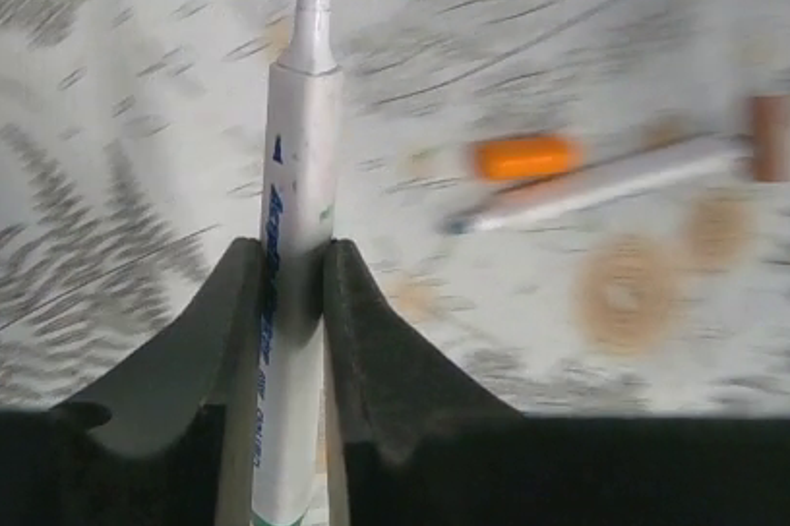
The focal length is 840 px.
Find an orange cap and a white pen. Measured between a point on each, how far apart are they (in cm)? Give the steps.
Orange cap: pixel (535, 155), depth ≈ 25.7 cm
White pen: pixel (306, 78), depth ≈ 13.7 cm
Difference in the image plane ≈ 7.2 cm
Depth difference = 25.7 − 13.7 = 12.0 cm
Distance = √(difference in the image plane² + depth difference²) = √(7.2² + 12.0²) = 14.0 cm
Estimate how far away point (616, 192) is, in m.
0.265
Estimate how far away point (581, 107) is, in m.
0.272
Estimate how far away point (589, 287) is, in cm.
27.4
